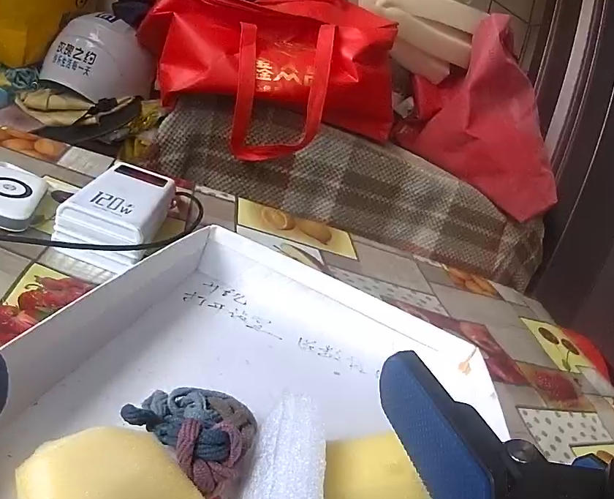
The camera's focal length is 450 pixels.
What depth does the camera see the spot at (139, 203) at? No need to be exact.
34cm

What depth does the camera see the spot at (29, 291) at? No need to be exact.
24cm

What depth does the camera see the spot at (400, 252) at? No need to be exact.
64cm

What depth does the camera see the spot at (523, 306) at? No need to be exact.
66cm

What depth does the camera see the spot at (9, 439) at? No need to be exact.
15cm

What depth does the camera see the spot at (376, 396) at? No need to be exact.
31cm

